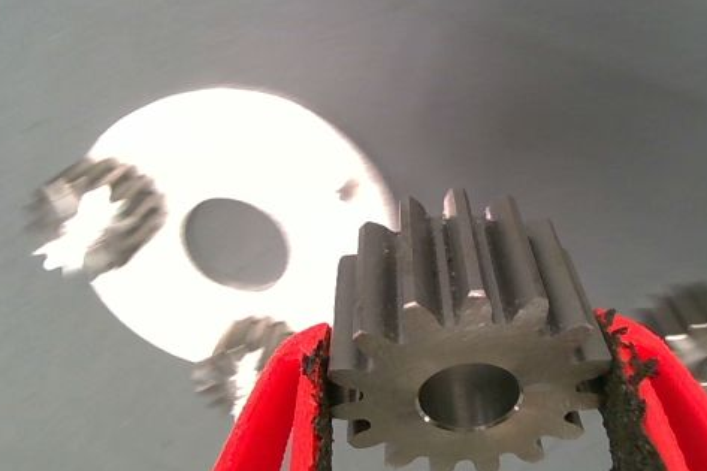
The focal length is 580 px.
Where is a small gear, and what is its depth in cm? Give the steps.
Location: (99, 210)
Edge pixels: (63, 172), (125, 262)
Size in pixels = sqrt((125 - 63)**2 + (262 - 172)**2) = 109 px
Real size ~ 4.1 cm
Distance = focal length * real size / size in pixels = 580 * 4.1 / 109 = 21.8 cm
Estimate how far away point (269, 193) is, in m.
0.23
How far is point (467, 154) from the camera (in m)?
0.23
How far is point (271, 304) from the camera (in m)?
0.26
